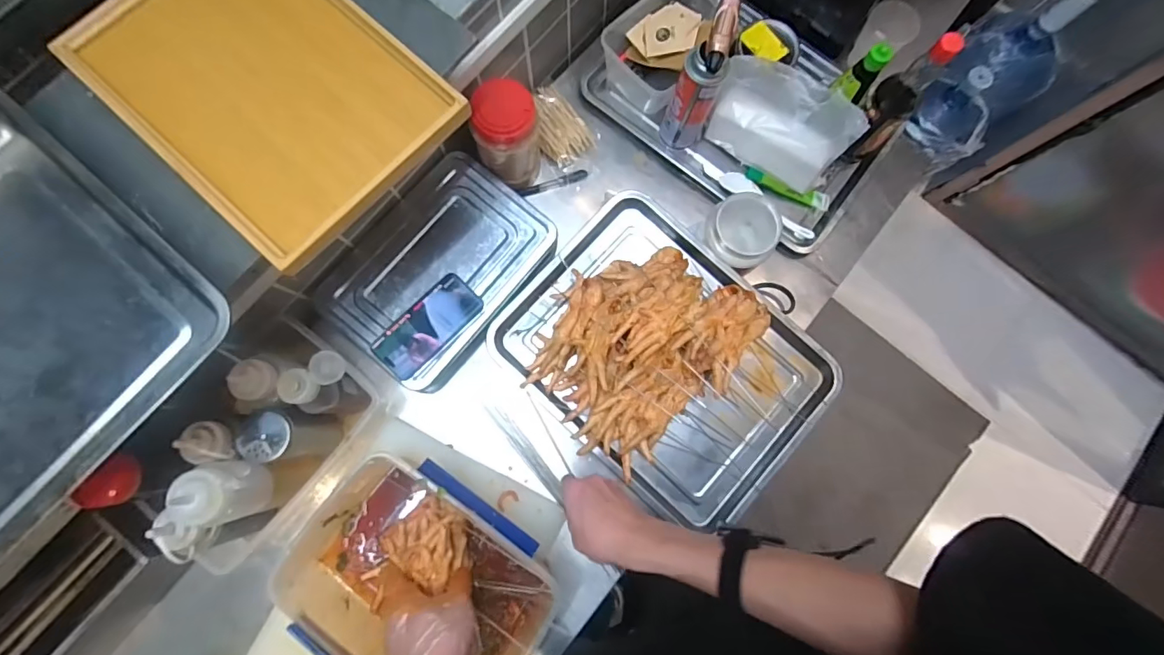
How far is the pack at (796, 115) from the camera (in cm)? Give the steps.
Edge pixels: (729, 60), (865, 130)
True size ≈ 23.6 cm
Apparent size = √((865 - 729)² + (130 - 60)²) = 153 px
Focal length ≈ 500 px
Depth = focal length · true size / apparent size = 500 · 23.6 / 153 = 77.1 cm
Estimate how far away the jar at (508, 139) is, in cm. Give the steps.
Edge pixels: (505, 77), (511, 187)
True size ≈ 16.2 cm
Apparent size = √((511 - 505)² + (187 - 77)²) = 110 px
Depth = focal length · true size / apparent size = 500 · 16.2 / 110 = 73.6 cm
